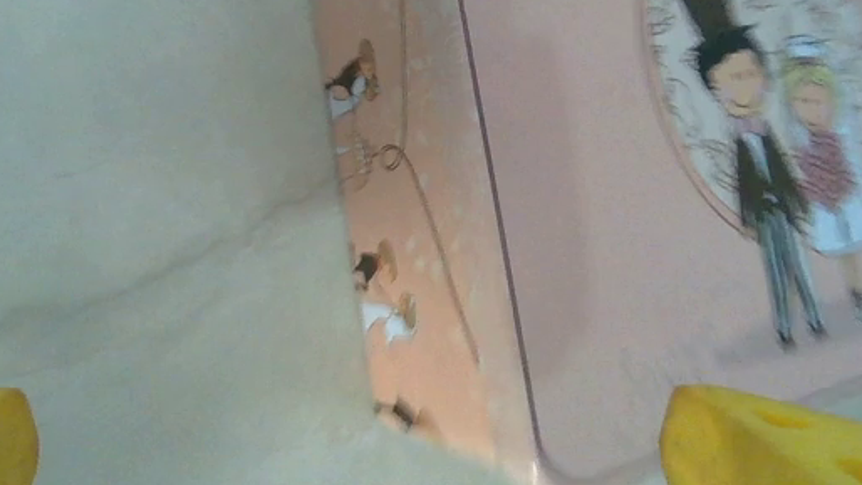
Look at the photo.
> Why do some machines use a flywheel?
A flywheel stores rotational energy and smooths out changes in speed.
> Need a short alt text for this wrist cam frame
Yellow gripper fingers above a pink tin-like box with cartoon people on it, lying on a pale veined surface.
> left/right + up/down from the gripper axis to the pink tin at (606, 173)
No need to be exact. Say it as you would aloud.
Right: seven centimetres, up: zero centimetres.
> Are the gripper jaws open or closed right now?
The gripper is open, with its yellow fingers wide apart.
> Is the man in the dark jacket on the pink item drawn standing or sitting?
Standing
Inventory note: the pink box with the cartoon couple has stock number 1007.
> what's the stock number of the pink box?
1007
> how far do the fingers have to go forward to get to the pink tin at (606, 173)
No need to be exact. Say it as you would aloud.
Eight centimetres.
